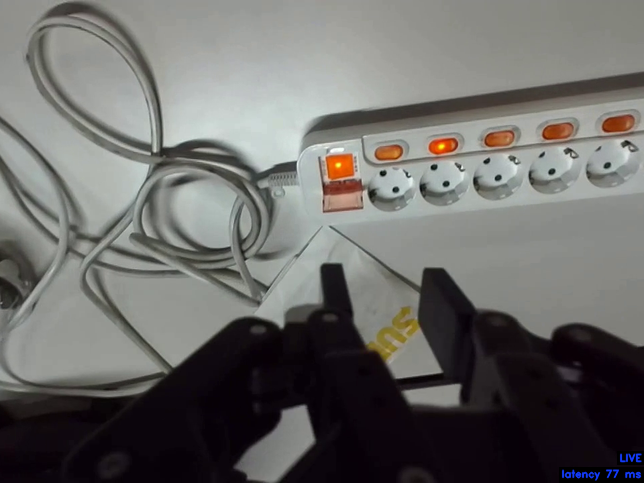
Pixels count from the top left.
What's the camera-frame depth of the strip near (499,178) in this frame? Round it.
16 inches
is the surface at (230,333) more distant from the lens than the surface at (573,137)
No
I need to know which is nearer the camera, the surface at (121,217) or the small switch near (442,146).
The small switch near (442,146)
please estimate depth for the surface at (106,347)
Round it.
22 inches
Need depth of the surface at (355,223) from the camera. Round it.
18 inches
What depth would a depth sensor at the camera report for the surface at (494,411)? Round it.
4 inches
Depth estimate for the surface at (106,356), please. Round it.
23 inches
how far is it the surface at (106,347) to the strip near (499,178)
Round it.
18 inches
